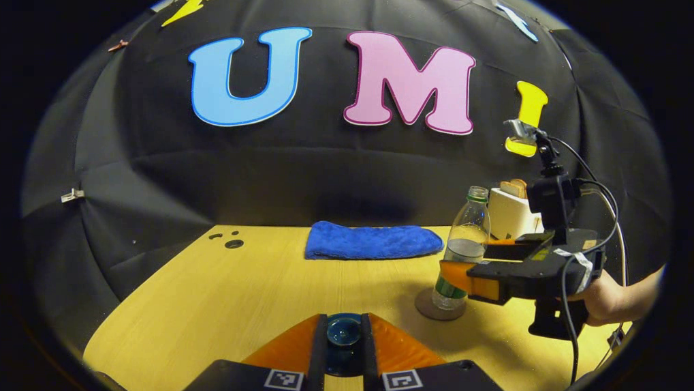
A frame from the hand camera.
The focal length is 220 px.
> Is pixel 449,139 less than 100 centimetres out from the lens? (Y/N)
Y
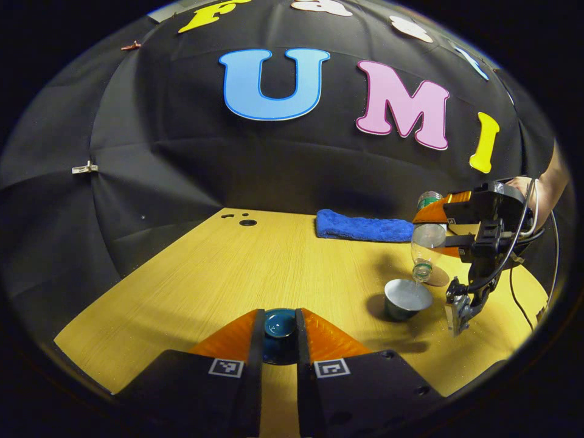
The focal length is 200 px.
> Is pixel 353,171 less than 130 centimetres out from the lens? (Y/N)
Y
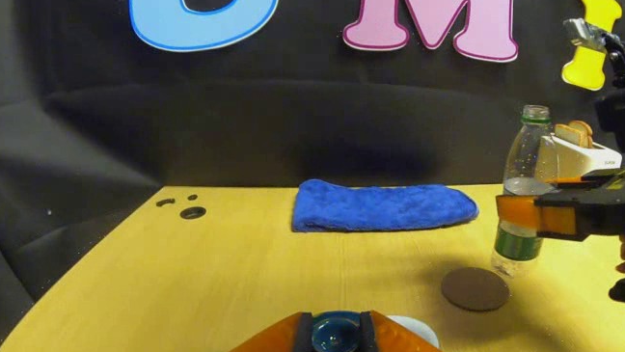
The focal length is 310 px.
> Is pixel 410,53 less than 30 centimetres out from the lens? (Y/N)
N
